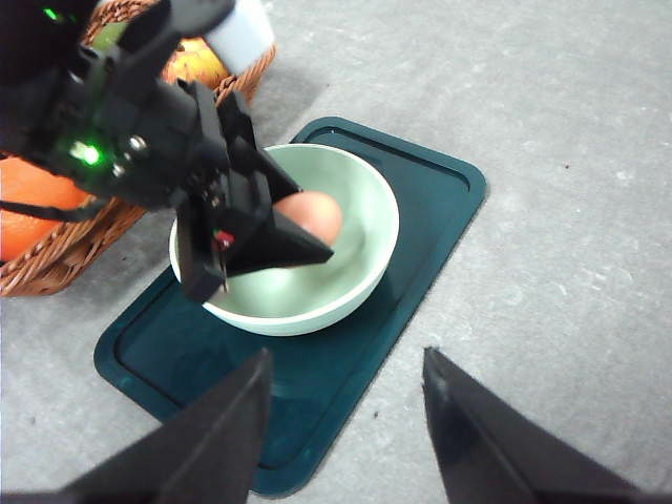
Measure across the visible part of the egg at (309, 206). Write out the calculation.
Actual size ≈ 3.6 cm
Edges: (291, 194), (340, 228)
Size in the image = √((340 - 291)² + (228 - 194)²) = 60 px
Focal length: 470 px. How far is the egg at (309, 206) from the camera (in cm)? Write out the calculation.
Distance = focal length × actual size / size in the image = 470 × 3.6 / 60 = 28.2 cm
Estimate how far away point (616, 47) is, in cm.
44.8
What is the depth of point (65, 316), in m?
0.327
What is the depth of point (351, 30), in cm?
50.0
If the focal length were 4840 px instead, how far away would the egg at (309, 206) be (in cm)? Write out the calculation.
Distance = focal length × actual size / size in the image = 4840 × 3.6 / 60 = 290.4 cm
